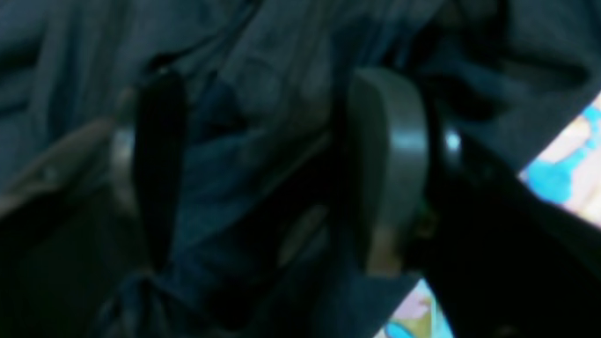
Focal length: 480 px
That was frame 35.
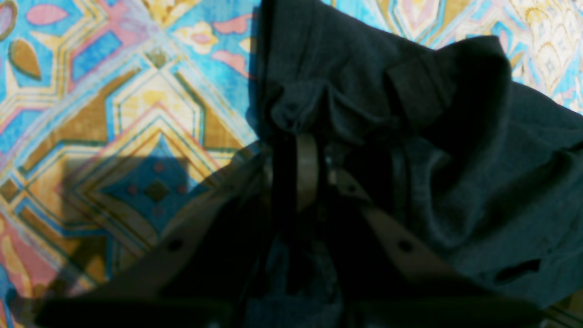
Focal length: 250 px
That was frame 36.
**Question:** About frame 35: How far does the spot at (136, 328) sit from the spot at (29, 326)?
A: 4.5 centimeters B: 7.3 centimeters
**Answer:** B

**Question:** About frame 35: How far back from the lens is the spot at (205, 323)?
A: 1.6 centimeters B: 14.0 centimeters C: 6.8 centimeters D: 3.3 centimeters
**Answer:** B

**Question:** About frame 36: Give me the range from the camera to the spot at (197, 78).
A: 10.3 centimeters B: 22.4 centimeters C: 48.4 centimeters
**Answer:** A

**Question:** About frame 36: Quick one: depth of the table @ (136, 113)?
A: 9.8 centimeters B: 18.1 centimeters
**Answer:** A

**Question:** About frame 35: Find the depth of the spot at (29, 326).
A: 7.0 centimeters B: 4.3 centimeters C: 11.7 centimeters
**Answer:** A

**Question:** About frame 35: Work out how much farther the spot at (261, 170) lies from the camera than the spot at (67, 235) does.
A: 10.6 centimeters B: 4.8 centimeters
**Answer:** B

